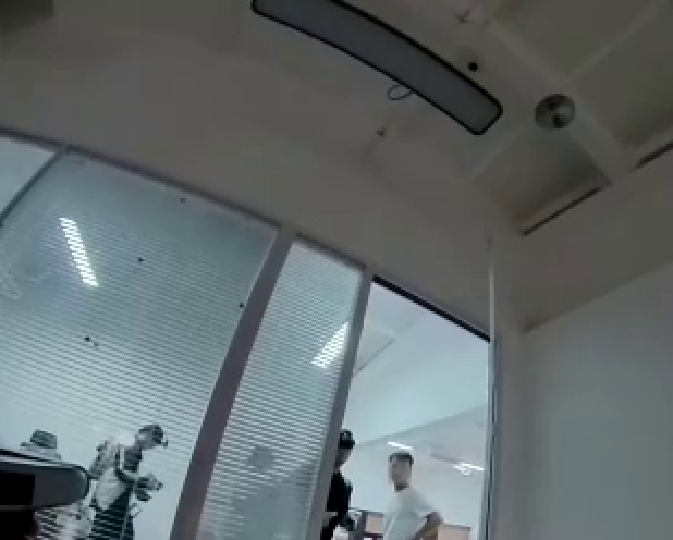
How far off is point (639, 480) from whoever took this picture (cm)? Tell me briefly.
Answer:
Approximately 75.4 centimeters.
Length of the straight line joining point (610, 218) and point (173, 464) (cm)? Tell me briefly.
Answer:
The distance is about 237.6 centimeters.
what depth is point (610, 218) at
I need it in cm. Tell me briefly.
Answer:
The camera is 158.6 centimeters from point (610, 218).
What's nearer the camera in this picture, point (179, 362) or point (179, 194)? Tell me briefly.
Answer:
Point (179, 362), by the look of it.
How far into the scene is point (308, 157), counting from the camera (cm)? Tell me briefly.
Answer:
Estimated at 165.6 centimeters.
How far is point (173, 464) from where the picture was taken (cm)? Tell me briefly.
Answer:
Approximately 81.2 centimeters.
